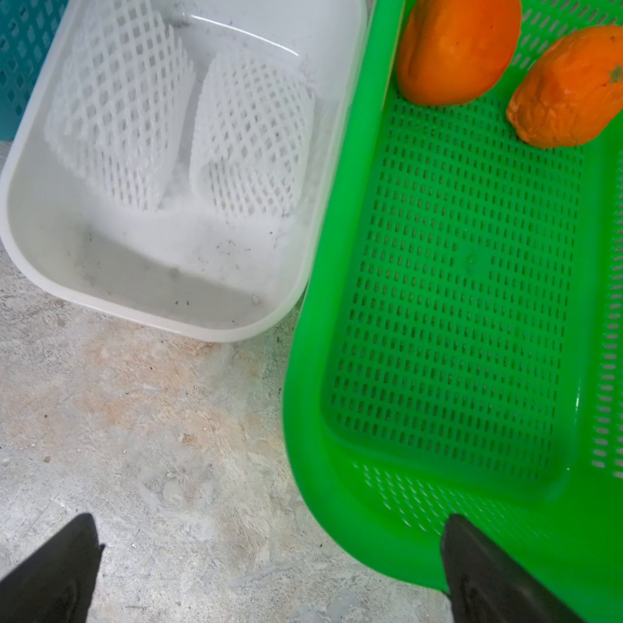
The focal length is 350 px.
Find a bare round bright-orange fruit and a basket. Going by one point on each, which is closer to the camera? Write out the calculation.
Bare round bright-orange fruit: at (576, 89), depth ≈ 23.6 cm
Basket: at (537, 347), depth ≈ 26.6 cm
Comparison: 23.6 < 26.6
Closer to the camera: bare round bright-orange fruit
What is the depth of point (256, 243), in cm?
25.7
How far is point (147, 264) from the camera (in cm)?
24.7
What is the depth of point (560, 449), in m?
0.259
